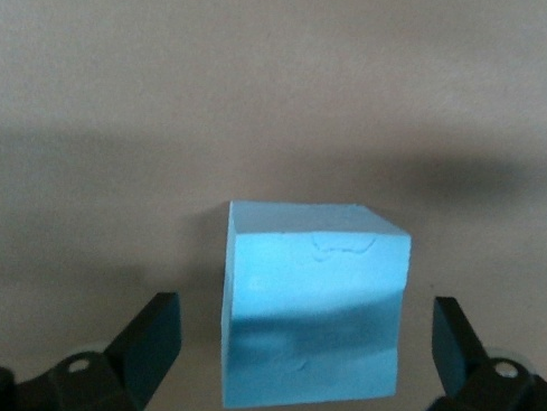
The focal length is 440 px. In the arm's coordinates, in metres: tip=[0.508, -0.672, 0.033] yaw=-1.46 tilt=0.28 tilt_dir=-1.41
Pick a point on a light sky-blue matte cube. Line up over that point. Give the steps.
Light sky-blue matte cube: at (314, 300)
Spot straight below the gripper: (307, 322)
Offset right in the image: about -0.002 m
Offset up in the image: about 0.018 m
Image right, in the arm's axes = (cos(yaw), sin(yaw)) = (cos(-1.46), sin(-1.46)) = (0.111, -0.994)
Image up, in the arm's axes = (-sin(yaw), cos(yaw)) = (0.994, 0.111)
Move = offset right * image right + offset up * image up = -0.002 * (0.111, -0.994) + 0.018 * (0.994, 0.111) = (0.018, 0.004) m
New position = tip + move = (0.508, -0.672) + (0.018, 0.004) = (0.526, -0.668) m
Length of the move = sqrt(0.018^2 + 0.004^2) = 0.018 m
Lined up before moving (within 0.02 m)? 0.018 < 0.02, so yes
